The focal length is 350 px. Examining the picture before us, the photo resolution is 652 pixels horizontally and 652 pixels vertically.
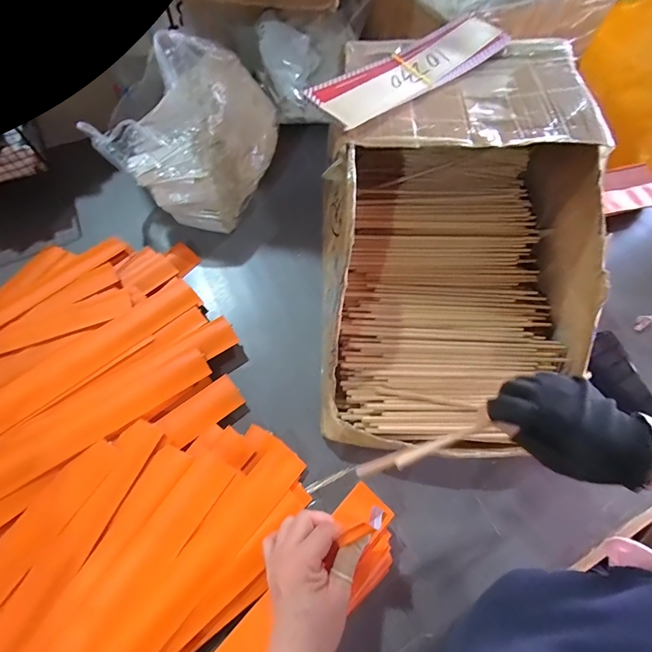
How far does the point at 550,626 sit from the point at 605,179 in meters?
0.713

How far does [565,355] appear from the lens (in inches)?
17.68

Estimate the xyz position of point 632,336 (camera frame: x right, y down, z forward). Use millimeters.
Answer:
(449, 15, 514)

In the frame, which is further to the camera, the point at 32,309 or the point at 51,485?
the point at 32,309

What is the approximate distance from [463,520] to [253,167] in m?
0.600

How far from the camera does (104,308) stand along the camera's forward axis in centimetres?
46.6

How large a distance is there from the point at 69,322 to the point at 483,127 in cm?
55.4

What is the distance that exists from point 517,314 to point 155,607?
1.733 feet

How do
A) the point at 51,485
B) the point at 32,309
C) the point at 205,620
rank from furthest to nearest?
the point at 32,309 → the point at 51,485 → the point at 205,620

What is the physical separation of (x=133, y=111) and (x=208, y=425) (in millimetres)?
487

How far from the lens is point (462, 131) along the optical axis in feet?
1.251

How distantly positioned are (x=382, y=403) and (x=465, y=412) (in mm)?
96

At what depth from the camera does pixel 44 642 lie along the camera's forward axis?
12.58 inches

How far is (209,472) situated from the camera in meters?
0.399

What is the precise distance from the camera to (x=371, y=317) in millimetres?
451

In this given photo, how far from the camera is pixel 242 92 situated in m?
0.581

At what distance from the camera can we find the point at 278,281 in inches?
21.99

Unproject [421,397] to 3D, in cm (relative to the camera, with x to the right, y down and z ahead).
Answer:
(11.3, 8.4, 41.3)

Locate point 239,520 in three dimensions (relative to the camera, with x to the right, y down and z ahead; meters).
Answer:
(-0.094, 0.210, 0.379)

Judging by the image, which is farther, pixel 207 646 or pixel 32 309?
pixel 32 309

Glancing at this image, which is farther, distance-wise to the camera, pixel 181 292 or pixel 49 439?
pixel 181 292

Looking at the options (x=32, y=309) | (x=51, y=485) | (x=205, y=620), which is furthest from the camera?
(x=32, y=309)

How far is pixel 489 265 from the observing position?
48.3 centimetres
